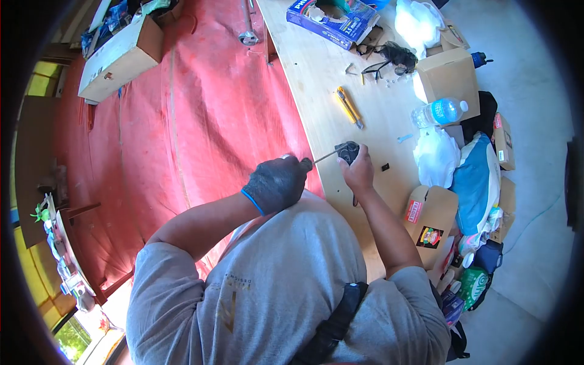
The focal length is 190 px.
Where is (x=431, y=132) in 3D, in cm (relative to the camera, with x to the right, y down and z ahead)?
(46.8, -17.7, 50.2)

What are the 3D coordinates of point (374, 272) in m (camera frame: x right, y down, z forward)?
(0.309, 0.349, 0.628)

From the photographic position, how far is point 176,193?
1235 mm

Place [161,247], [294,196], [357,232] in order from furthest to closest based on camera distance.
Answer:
[357,232]
[294,196]
[161,247]

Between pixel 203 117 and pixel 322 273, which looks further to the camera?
pixel 203 117

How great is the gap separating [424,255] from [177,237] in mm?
756

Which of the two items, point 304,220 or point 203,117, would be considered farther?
point 203,117

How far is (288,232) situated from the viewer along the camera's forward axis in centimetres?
30.1

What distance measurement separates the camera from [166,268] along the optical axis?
19.7cm

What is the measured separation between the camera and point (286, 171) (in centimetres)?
33.8

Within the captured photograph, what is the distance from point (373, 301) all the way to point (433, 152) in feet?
1.748

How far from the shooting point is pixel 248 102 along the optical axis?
1.186m

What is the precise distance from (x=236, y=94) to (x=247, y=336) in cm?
134.5

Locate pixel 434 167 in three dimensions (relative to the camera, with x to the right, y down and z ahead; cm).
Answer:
(47.7, -5.7, 51.2)

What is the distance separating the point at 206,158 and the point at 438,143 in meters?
1.295

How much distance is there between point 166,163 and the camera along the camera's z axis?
3.951ft

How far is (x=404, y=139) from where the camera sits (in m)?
0.579

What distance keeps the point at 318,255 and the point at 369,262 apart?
476 millimetres

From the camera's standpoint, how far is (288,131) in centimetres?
128.7

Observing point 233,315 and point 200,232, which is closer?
point 233,315

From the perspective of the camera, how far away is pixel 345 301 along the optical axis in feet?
0.652

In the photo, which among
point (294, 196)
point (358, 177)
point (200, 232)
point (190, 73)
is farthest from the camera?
point (190, 73)

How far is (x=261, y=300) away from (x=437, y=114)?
0.642 meters
